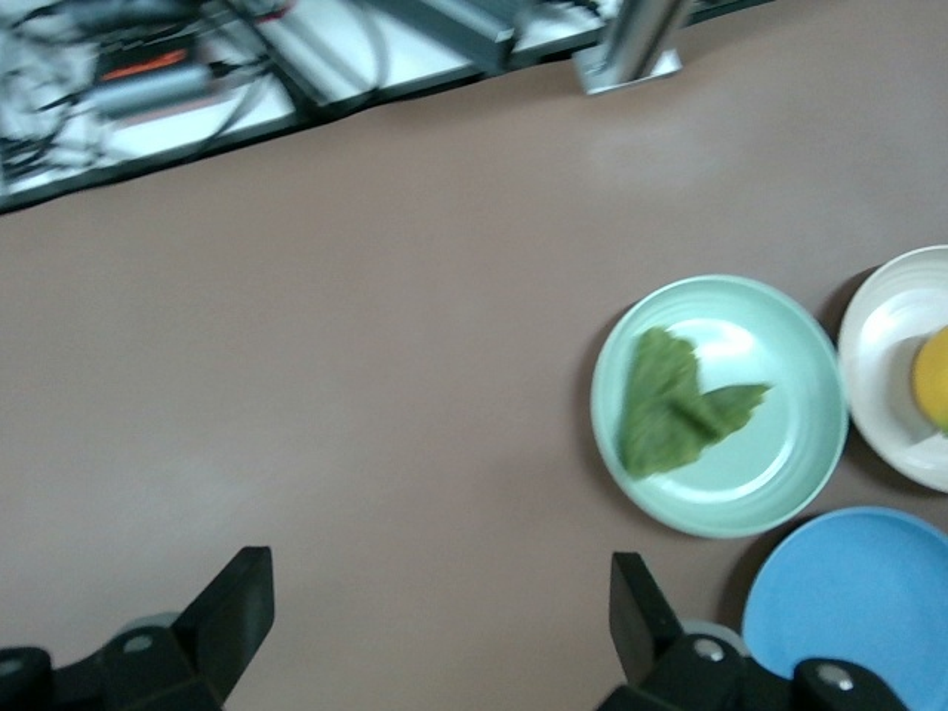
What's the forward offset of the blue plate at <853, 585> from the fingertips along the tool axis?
26 centimetres

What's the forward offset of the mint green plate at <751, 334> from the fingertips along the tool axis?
30 centimetres

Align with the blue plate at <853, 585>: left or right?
Right

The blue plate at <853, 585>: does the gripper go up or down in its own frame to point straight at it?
Down

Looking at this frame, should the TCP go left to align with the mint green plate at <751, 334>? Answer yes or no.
No

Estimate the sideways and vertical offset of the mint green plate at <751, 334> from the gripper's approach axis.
Right 23 centimetres, up 6 centimetres

